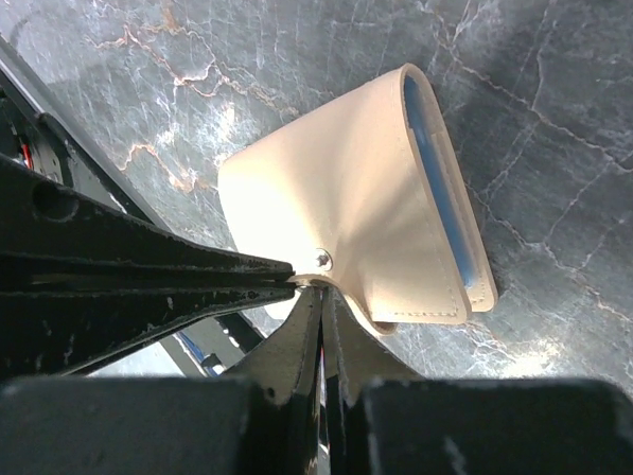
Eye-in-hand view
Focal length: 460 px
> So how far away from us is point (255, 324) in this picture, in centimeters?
Roughly 27.5 cm from the viewpoint.
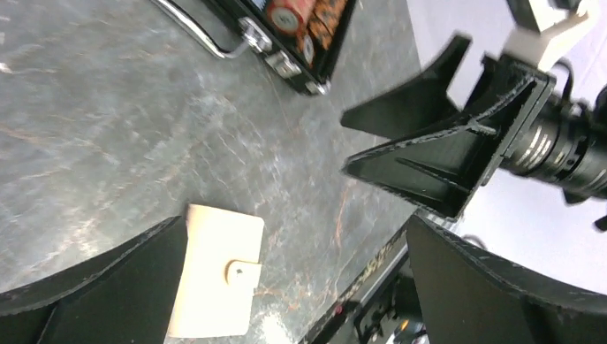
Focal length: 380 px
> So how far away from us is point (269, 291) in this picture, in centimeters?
Roughly 38.4 cm from the viewpoint.
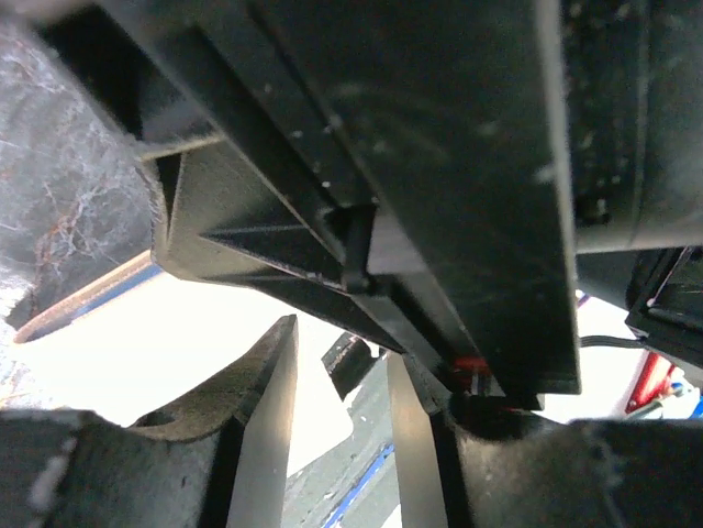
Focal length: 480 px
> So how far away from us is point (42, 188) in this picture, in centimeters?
Roughly 13.0 cm from the viewpoint.
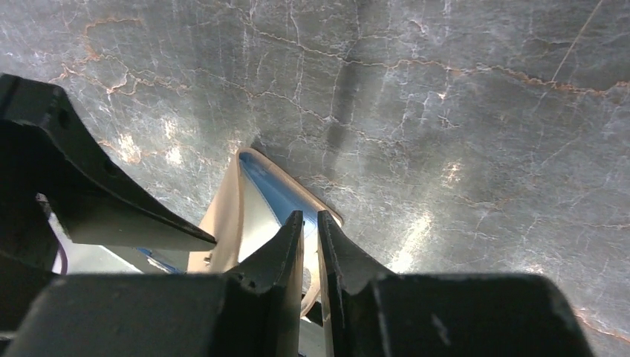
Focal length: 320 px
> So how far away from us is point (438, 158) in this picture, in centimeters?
Roughly 14.9 cm from the viewpoint.
